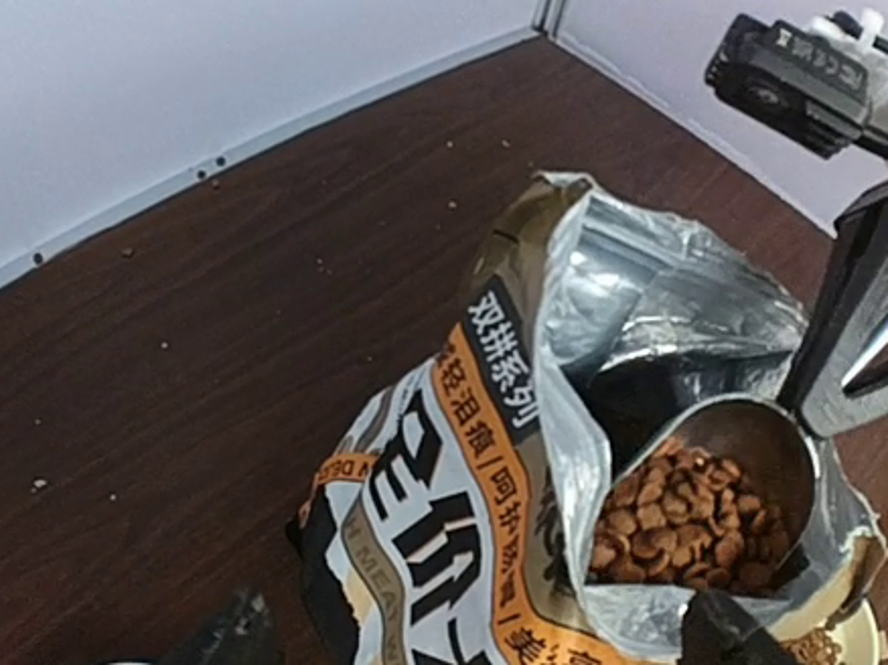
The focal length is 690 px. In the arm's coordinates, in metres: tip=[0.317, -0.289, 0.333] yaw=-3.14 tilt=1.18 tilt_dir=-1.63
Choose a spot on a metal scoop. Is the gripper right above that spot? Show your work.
Metal scoop: at (724, 469)
Spot straight below the gripper: below the image
Gap right in the image ≈ 0.090 m
Gap up in the image ≈ 0.068 m
Image right, in the arm's axes = (cos(yaw), sin(yaw)) = (cos(-3.14), sin(-3.14)) = (-1.000, -0.002)
Image up, in the arm's axes = (-sin(yaw), cos(yaw)) = (0.002, -1.000)
Move = gap right × image right + gap up × image up = 0.090 × (-1.000, -0.002) + 0.068 × (0.002, -1.000) = (-0.090, -0.068) m
New position = tip + move = (0.317, -0.289) + (-0.090, -0.068) = (0.227, -0.357) m
Distance to move = √((-0.090)² + (-0.068)²) = 0.113 m
Lined up (within 0.02 m)? 0.113 ≥ 0.02, so no
